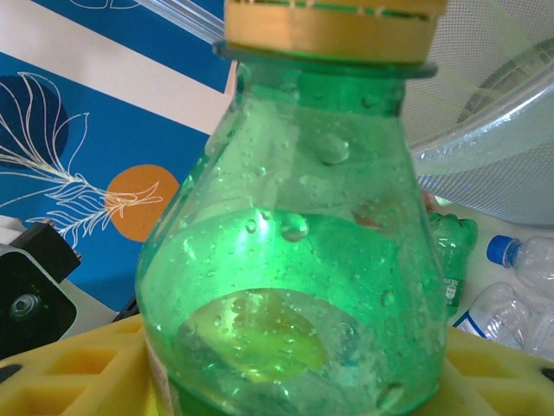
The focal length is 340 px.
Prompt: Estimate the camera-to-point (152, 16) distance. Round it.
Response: 28 inches

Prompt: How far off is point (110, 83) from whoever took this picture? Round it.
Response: 26 inches

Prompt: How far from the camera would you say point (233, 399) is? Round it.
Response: 2 inches

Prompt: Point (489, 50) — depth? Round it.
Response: 15 inches

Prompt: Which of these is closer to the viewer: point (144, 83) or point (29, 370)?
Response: point (29, 370)

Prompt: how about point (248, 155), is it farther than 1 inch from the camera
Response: yes

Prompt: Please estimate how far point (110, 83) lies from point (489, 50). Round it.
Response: 25 inches

